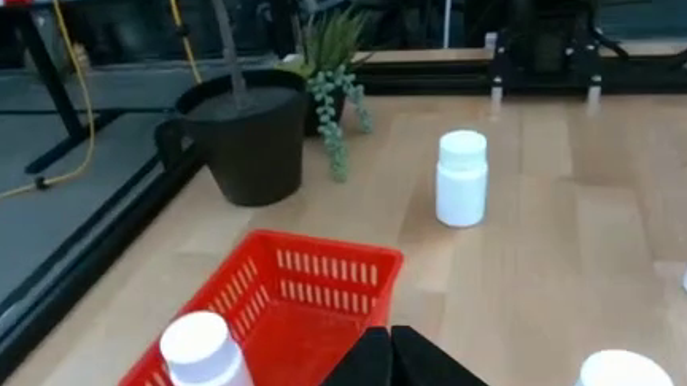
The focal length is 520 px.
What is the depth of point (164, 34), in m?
3.395
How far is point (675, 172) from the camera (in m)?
0.454
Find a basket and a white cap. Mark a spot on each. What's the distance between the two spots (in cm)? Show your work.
Basket: pixel (298, 289), depth ≈ 36.9 cm
White cap: pixel (199, 348), depth ≈ 26.0 cm
Difference across the image ≈ 5.0 cm
Depth difference = 36.9 - 26.0 = 10.9 cm
Straight-line distance = sqrt(difference across the image^2 + depth difference^2) = sqrt(5.0^2 + 10.9^2) = 12.0 cm
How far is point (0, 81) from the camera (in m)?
3.878
